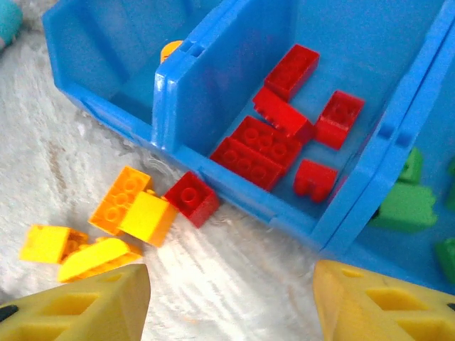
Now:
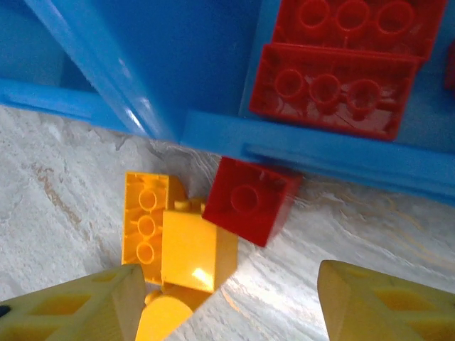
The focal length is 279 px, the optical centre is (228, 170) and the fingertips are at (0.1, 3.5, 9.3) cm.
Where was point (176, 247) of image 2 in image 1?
[138, 211]
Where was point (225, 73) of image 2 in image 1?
[204, 139]
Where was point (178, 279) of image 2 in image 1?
[129, 230]
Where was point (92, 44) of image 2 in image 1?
[167, 99]
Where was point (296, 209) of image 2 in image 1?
[209, 222]
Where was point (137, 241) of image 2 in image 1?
[109, 207]
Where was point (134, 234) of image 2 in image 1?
[109, 202]
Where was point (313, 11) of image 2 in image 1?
[251, 133]
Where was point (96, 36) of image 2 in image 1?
[171, 97]
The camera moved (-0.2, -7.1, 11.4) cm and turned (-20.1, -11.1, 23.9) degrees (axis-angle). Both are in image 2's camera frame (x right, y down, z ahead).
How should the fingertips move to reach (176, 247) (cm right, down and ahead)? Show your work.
Match in image 1: (138, 211)
Lens distortion: small
Without the rotation = (138, 211) rotated by (20.1, 11.1, -23.9) degrees = (197, 136)
Parallax in y = 136 - 247 = -111 px
Pixels from centre = 136 - 170 = -34 px
Depth = (focal length · move down - pixels from centre · move ahead) / parallax = (279 · (-7.1) - (-34) · 11.4) / (-111) = (-1980.9 - (-387.6)) / (-111) = -1593.3 / (-111) = 14.4 cm
Right of the camera = (x - centre x) · depth / focal length = (176 - 228) · 14.4 / 279 = -2.7 cm
Down from the camera = (y - centre y) · depth / focal length = (247 - 170) · 14.4 / 279 = 4.0 cm
Offset = (right, down, depth) - fingertips = (-2.7, 4.0, 14.4) - (0.1, 3.5, 9.3) = (-2.8, 0.5, 5.1) cm
Between the fingers? no
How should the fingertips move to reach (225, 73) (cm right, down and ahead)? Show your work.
Match in image 1: (204, 139)
Lens distortion: small
Without the rotation = (204, 139) rotated by (20.1, 11.1, -23.9) degrees = (224, 37)
Parallax in y = 37 - 73 = -36 px
Pixels from centre = 37 - 170 = -133 px
Depth = (focal length · move down - pixels from centre · move ahead) / parallax = (279 · (-7.1) - (-133) · 11.4) / (-36) = (-1980.9 - (-1516.2)) / (-36) = -464.7 / (-36) = 12.9 cm
Right of the camera = (x - centre x) · depth / focal length = (225 - 228) · 12.9 / 279 = -0.1 cm
Down from the camera = (y - centre y) · depth / focal length = (73 - 170) · 12.9 / 279 = -4.5 cm
Offset = (right, down, depth) - fingertips = (-0.1, -4.5, 12.9) - (0.1, 3.5, 9.3) = (-0.2, -8.0, 3.6) cm
Between the fingers? no
